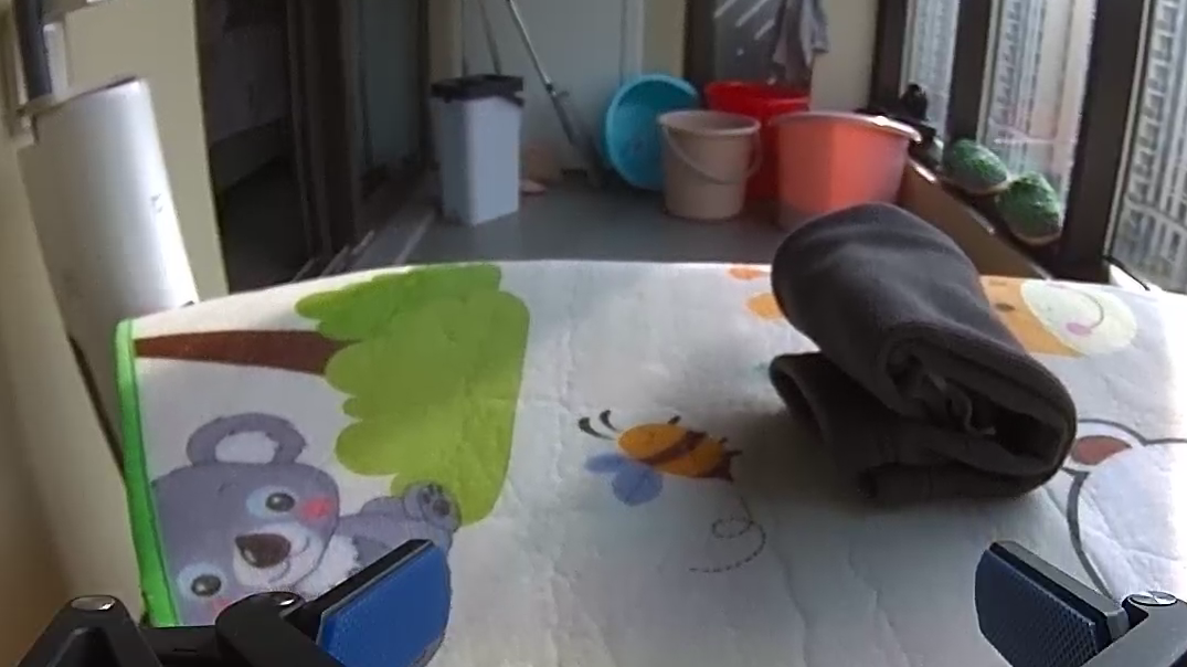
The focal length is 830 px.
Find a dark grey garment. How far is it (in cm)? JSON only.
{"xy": [924, 398], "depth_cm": 33.3}
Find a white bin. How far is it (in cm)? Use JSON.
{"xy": [476, 114], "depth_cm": 206.7}
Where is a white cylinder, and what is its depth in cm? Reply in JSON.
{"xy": [96, 168], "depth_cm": 51.1}
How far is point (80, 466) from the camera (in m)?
0.658
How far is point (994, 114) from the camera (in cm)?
197.4
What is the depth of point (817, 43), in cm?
257.5
